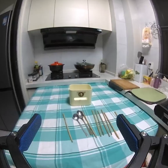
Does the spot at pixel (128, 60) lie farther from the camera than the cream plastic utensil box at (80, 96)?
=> Yep
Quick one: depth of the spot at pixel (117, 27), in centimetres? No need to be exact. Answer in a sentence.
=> Seen from the camera, the spot at pixel (117, 27) lies at a depth of 107 centimetres.
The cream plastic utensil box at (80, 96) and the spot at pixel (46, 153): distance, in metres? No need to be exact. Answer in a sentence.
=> A straight line from the cream plastic utensil box at (80, 96) to the spot at pixel (46, 153) would be 0.42 metres long.
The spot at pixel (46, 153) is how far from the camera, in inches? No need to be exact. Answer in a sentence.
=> Relative to the camera, the spot at pixel (46, 153) sits at a depth of 10 inches.
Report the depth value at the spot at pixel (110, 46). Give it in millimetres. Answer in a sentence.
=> The camera sees the spot at pixel (110, 46) at a depth of 1331 millimetres.
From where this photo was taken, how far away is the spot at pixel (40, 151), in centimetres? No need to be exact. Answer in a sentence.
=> The distance between the lens and the spot at pixel (40, 151) is 25 centimetres.
